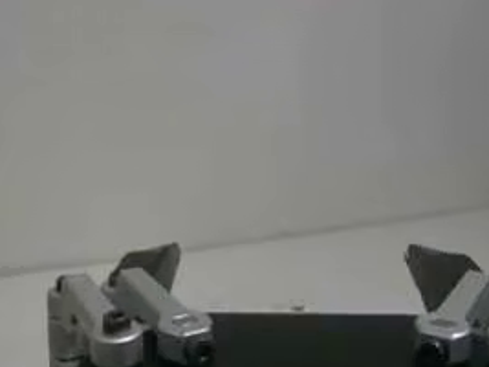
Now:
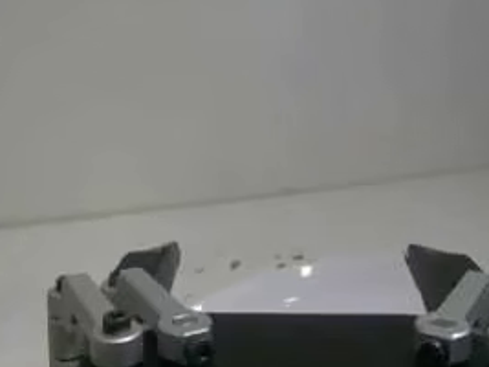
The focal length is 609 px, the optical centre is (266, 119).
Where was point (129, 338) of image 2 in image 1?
on the gripper
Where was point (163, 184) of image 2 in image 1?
[159, 230]
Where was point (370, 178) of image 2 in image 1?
[370, 222]
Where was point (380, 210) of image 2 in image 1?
[380, 256]
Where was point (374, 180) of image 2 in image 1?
[374, 223]
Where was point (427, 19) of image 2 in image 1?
[425, 60]
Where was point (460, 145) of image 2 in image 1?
[461, 187]
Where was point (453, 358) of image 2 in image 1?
on the gripper
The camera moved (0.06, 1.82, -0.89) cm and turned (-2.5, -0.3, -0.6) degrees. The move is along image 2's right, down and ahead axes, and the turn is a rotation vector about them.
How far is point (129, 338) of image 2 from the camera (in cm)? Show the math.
Match in image 1: it moves with the camera, so can't triangulate
Depth by eye ≈ 14.1 cm
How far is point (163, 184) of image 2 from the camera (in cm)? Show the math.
Match in image 1: (159, 230)
Lens distortion: small
Corrected for the turn = (159, 230) rotated by (2.5, 0.3, 0.6) degrees = (162, 202)
Disparity in y = 202 − 184 = 18 px
Pixels from centre = 202 − 119 = 83 px
Depth = (focal length × move down − pixels from centre × move ahead) / disparity = (609 × 1.82 − 83 × (-0.89)) / 18 = (1108.38 − (-73.87)) / 18 = 1182.25 / 18 = 65.7 cm
